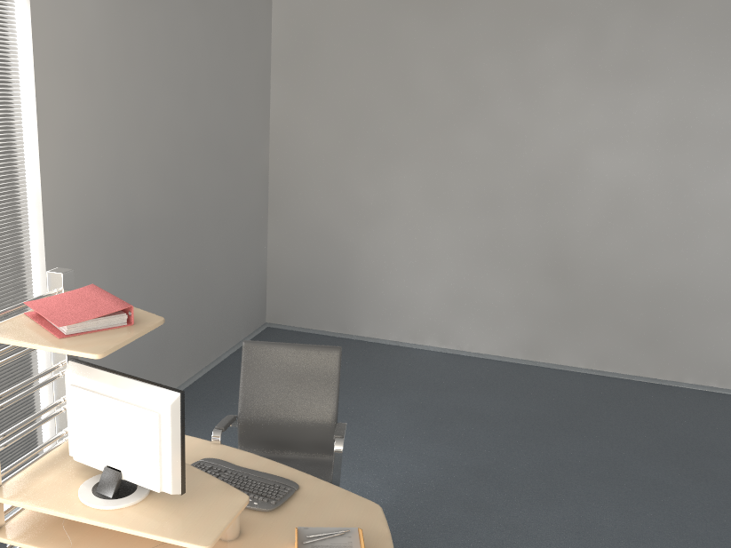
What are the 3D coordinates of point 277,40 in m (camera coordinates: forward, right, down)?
(6.70, -0.75, -1.98)

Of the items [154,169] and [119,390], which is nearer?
[119,390]

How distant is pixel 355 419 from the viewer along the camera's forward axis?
547 centimetres

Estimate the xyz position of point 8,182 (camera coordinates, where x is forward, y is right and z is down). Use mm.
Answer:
(3895, -1793, -460)

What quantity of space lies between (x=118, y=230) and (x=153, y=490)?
2.50 metres

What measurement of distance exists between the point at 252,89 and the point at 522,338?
3066 millimetres

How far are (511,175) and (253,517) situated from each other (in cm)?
424

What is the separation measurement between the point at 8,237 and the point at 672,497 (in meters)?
3.99

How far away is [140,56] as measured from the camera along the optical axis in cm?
480

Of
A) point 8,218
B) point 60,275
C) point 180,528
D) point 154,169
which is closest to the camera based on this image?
point 180,528

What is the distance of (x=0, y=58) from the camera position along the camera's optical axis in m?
3.75

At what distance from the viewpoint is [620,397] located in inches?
242

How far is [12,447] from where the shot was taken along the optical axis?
13.6ft

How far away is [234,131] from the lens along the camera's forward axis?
620 cm

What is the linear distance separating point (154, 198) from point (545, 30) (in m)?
3.23

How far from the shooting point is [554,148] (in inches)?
248

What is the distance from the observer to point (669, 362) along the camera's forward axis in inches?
253

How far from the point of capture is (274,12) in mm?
6659

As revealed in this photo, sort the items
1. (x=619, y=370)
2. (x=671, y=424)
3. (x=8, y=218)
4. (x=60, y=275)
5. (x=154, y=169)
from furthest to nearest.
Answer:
(x=619, y=370) > (x=671, y=424) > (x=154, y=169) > (x=8, y=218) > (x=60, y=275)

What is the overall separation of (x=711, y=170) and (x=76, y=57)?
14.9 ft

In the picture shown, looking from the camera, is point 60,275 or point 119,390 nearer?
point 119,390

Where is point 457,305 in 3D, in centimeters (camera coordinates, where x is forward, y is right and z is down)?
(680, 79, 27)

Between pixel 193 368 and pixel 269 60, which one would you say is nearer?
pixel 193 368
